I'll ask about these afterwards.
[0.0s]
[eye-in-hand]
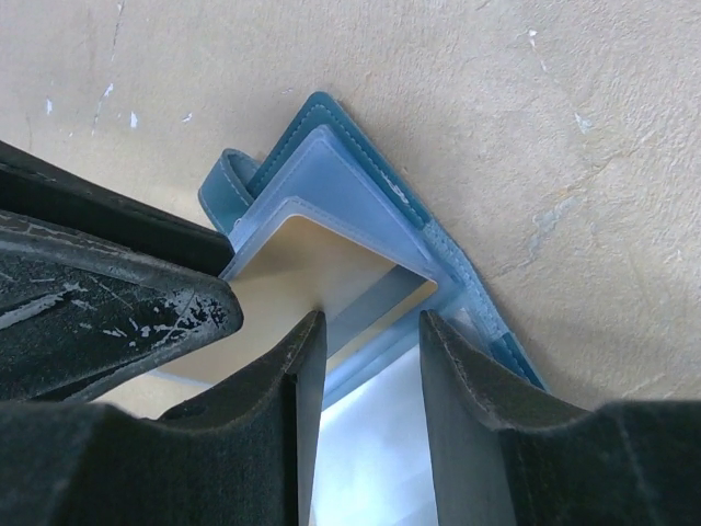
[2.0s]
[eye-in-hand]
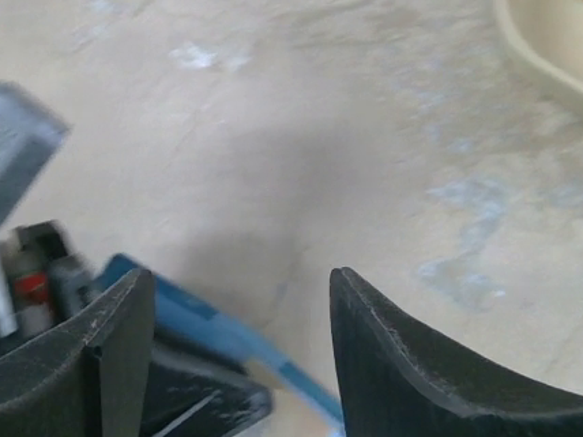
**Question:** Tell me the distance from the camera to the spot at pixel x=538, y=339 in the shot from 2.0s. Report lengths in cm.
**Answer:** Measured from the camera, the spot at pixel x=538, y=339 in the shot from 2.0s is 25.7 cm away.

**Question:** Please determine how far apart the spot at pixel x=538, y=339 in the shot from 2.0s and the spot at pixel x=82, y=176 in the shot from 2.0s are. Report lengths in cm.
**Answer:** Measured point to point, the spot at pixel x=538, y=339 in the shot from 2.0s and the spot at pixel x=82, y=176 in the shot from 2.0s are 24.7 cm apart.

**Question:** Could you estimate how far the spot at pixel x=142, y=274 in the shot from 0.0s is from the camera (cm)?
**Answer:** The spot at pixel x=142, y=274 in the shot from 0.0s appears at a camera distance of 10.0 cm.

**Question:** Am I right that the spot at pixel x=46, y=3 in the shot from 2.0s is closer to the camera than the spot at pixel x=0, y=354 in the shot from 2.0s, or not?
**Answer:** nope

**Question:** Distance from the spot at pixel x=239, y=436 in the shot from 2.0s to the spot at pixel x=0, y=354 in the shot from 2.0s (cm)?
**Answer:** The distance from the spot at pixel x=0, y=354 in the shot from 2.0s to the spot at pixel x=239, y=436 in the shot from 2.0s is 14.7 cm.

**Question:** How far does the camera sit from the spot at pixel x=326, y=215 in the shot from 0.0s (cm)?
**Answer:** The spot at pixel x=326, y=215 in the shot from 0.0s is at a depth of 13.7 cm.

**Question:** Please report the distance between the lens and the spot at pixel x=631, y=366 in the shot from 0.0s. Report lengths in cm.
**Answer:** The z-distance from the camera to the spot at pixel x=631, y=366 in the shot from 0.0s is 12.7 cm.

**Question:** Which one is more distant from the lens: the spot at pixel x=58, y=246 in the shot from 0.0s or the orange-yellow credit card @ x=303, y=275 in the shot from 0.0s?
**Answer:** Seen from the camera, of the spot at pixel x=58, y=246 in the shot from 0.0s and the orange-yellow credit card @ x=303, y=275 in the shot from 0.0s the further one is the orange-yellow credit card @ x=303, y=275 in the shot from 0.0s.

